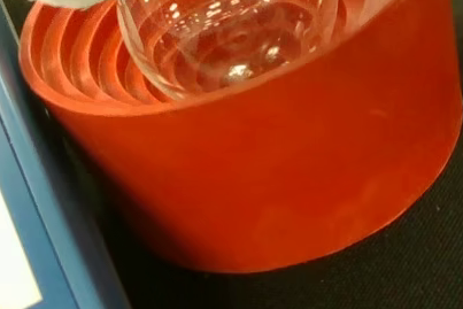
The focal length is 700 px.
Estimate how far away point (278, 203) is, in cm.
13.9
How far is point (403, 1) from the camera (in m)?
0.123
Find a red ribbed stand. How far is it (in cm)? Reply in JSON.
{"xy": [267, 174], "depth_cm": 13.3}
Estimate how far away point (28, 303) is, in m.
0.117
